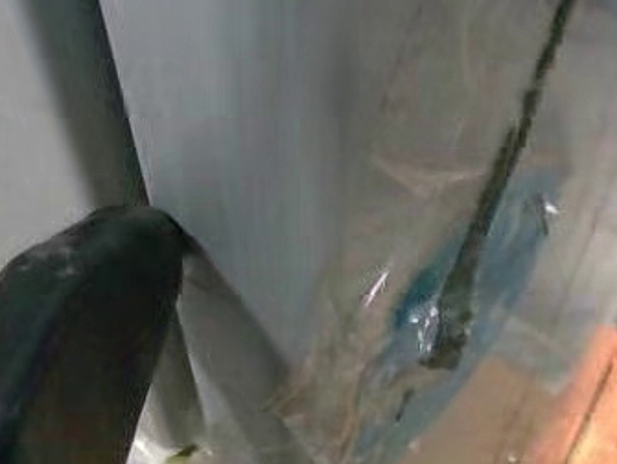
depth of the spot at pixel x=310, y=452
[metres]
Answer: roughly 0.113 metres
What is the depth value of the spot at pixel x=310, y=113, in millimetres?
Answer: roughly 74 millimetres
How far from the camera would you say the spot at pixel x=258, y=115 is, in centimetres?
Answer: roughly 7.7 centimetres
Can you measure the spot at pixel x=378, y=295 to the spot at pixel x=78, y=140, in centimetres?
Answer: roughly 4.3 centimetres
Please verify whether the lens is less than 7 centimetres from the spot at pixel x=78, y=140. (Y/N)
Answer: N
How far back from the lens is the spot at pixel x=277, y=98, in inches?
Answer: roughly 2.9 inches
